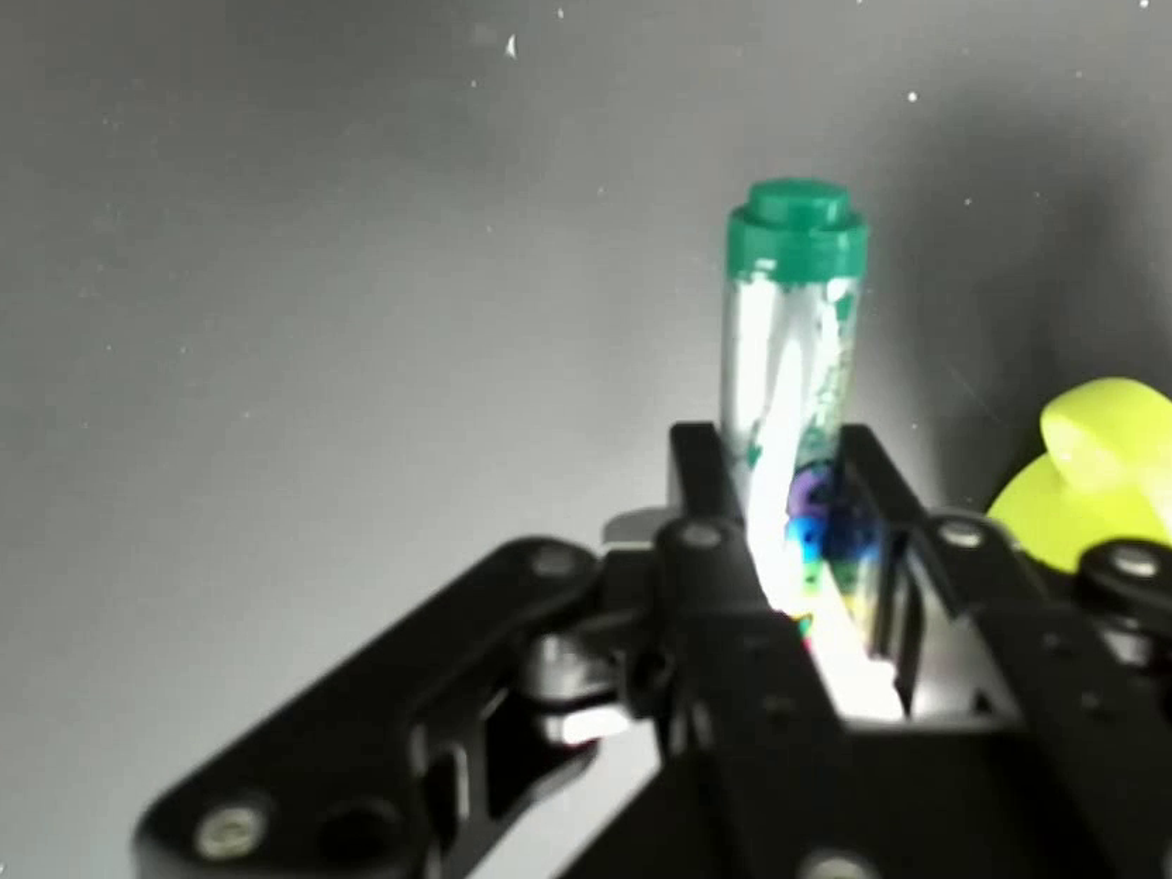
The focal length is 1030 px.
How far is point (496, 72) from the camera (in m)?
0.237
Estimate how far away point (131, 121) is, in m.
0.238
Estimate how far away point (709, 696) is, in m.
0.092
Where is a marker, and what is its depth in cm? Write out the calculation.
Pixel: (795, 250)
Edge pixels: (721, 393), (843, 403)
Size in pixels = sqrt((843 - 721)**2 + (403 - 393)**2) = 122 px
Physical size ~ 1.8 cm
Depth = focal length * physical size / size in pixels = 1030 * 1.8 / 122 = 15.2 cm
